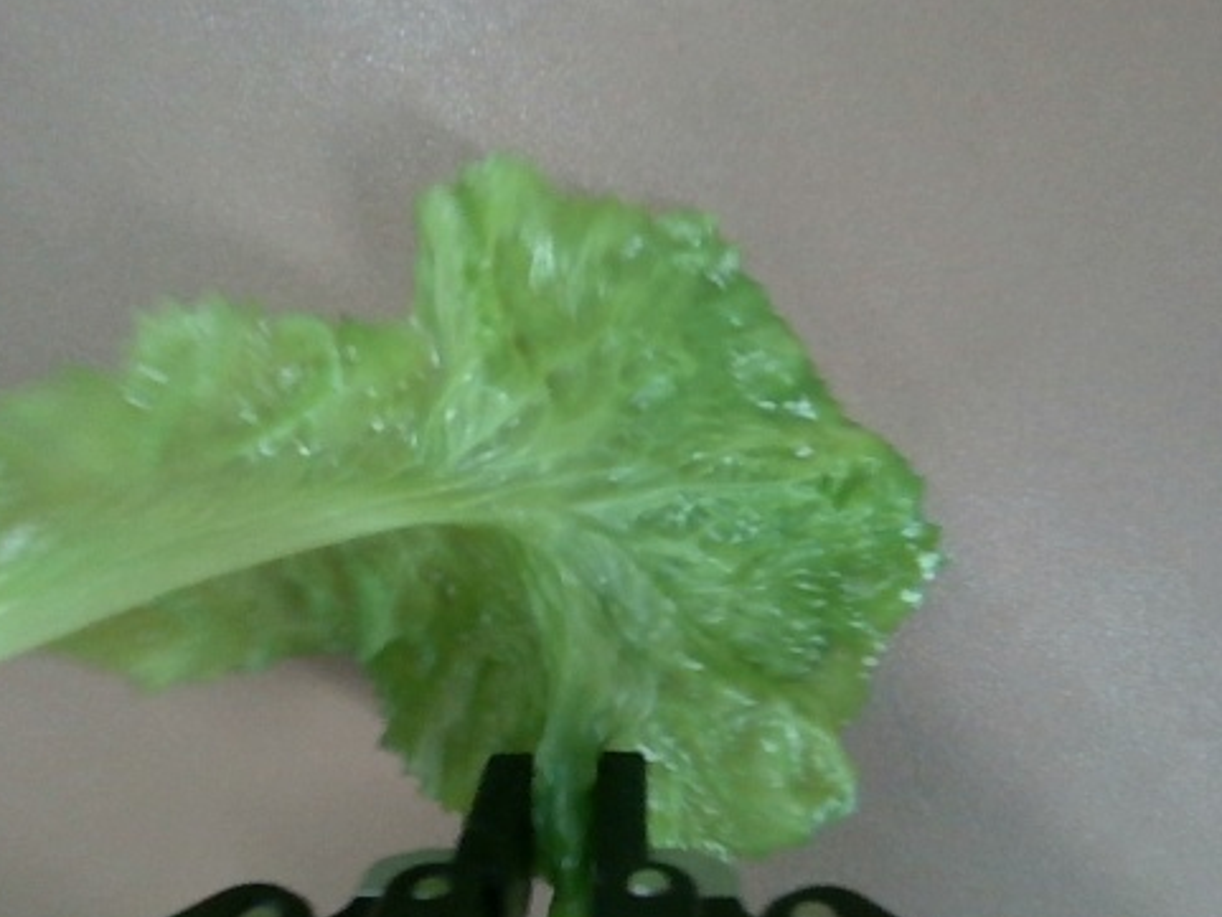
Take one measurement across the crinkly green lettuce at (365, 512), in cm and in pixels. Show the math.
Physical span ≈ 14.5 cm
Endpoints: (29, 389), (863, 696)
Span in the image = √((863 − 29)² + (696 − 389)²) = 889 px
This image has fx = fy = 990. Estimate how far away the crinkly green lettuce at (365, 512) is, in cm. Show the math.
Depth = focal length × physical span ÷ span in the image = 990 × 14.5 ÷ 889 = 16.1 cm
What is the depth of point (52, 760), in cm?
19.0
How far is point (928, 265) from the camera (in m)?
0.183
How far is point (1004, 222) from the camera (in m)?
0.183
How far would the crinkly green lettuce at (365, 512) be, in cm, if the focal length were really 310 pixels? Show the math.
Depth = focal length × physical span ÷ span in the image = 310 × 14.5 ÷ 889 = 5.1 cm
